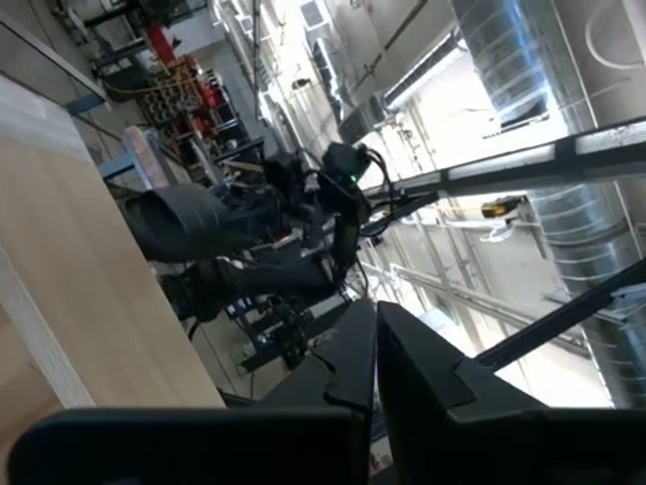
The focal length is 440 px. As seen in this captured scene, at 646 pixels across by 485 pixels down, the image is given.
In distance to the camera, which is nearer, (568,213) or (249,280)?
(249,280)

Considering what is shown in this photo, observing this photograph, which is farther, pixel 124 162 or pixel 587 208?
pixel 587 208

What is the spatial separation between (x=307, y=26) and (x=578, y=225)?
4198 millimetres

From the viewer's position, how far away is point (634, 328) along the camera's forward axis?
2.680 metres

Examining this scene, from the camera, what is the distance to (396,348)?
0.266ft

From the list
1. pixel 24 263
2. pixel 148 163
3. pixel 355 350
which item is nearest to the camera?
pixel 355 350

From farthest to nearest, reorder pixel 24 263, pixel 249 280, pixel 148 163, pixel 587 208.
pixel 587 208 > pixel 148 163 > pixel 249 280 > pixel 24 263

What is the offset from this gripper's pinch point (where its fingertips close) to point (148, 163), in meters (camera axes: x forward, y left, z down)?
(1.804, 0.766, -0.360)

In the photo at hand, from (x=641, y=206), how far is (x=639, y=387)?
3.956ft

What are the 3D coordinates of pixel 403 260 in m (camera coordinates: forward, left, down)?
(6.083, -1.128, 0.255)

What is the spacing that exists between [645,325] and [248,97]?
479.7 cm

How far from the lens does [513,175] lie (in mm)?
2413

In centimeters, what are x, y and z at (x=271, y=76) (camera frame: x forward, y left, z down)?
(557.7, 65.4, -211.3)

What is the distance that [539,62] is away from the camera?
255.0 centimetres

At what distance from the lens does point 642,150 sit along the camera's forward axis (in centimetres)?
149.0

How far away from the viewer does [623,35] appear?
227.4 centimetres

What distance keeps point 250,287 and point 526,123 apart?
8.838 ft

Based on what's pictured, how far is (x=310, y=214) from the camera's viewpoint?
25.31 inches

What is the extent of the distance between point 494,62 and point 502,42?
0.128 metres

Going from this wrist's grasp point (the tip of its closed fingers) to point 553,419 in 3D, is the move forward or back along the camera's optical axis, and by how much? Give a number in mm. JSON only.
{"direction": "back", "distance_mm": 73}

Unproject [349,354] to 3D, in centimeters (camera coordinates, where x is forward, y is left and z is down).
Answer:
(7.3, -0.4, 1.9)

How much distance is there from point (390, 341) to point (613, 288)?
981 millimetres

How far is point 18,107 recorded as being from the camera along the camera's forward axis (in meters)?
0.198

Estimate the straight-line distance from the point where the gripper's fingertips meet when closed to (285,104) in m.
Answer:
5.828

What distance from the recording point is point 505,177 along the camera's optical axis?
249.3 cm

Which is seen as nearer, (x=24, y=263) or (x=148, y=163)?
(x=24, y=263)

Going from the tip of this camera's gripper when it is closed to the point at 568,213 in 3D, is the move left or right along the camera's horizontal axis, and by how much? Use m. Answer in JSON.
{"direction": "right", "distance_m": 1.601}
